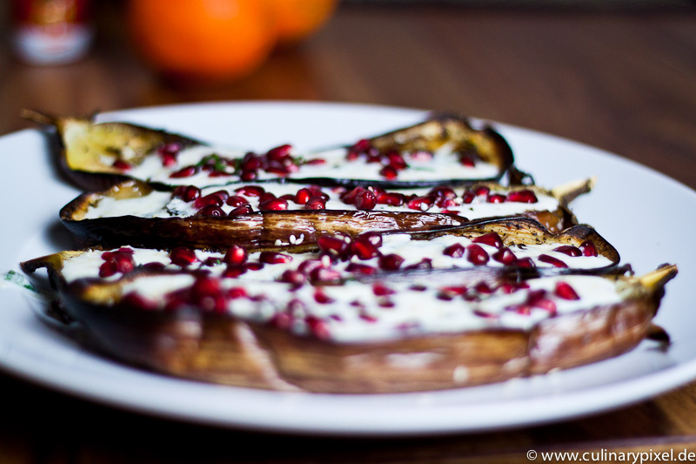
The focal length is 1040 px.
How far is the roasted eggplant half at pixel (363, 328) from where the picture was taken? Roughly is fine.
It's 33 centimeters away.
